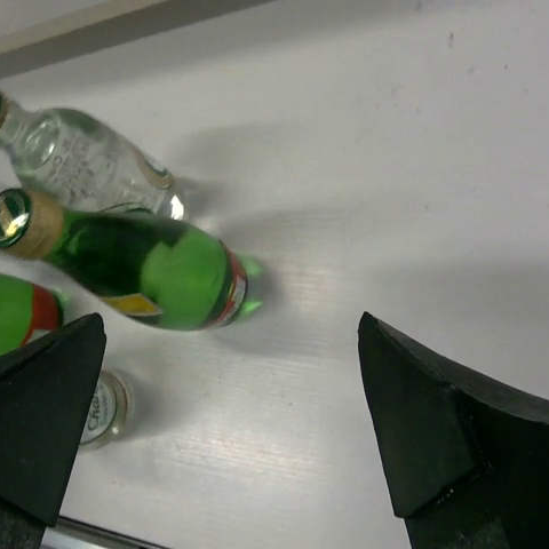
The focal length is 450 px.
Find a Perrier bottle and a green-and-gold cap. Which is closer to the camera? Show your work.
Perrier bottle: pixel (165, 273), depth ~ 23.6 cm
Green-and-gold cap: pixel (23, 223), depth ~ 17.0 cm
Depths: 17.0 < 23.6
Closer to the camera: green-and-gold cap
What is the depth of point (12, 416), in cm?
9.2
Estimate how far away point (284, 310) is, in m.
0.318
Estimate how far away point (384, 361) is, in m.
0.119
